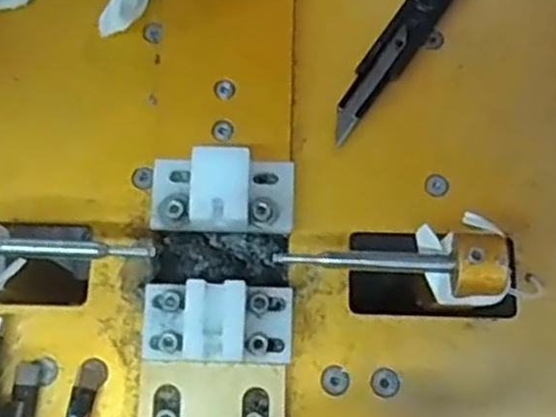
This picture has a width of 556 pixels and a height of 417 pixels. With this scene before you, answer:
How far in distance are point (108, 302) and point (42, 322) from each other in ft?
0.080

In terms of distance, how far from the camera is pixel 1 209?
279mm

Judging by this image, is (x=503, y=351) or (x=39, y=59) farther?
(x=39, y=59)

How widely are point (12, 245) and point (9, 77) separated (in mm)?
87

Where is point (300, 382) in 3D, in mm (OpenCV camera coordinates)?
(8, 61, 265)

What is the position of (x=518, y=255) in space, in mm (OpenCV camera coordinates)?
(88, 17, 277)

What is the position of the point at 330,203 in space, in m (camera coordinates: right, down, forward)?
(0.020, -0.002, 0.281)

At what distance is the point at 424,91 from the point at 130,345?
5.75 inches

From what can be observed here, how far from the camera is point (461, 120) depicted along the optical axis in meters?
0.290

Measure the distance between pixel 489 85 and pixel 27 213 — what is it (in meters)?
0.184

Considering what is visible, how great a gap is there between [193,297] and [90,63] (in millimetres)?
109

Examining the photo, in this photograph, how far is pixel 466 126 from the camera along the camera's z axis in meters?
0.289

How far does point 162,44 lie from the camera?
0.963 feet

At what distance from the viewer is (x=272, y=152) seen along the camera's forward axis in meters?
0.275

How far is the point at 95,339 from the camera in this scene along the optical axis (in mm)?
269

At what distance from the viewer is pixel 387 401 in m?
0.265

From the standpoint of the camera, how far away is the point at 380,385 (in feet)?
0.873

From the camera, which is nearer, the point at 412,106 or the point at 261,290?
the point at 261,290

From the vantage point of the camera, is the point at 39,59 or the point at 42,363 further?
the point at 39,59

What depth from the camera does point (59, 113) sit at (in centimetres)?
29.1

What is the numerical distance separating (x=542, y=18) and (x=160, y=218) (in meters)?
0.172
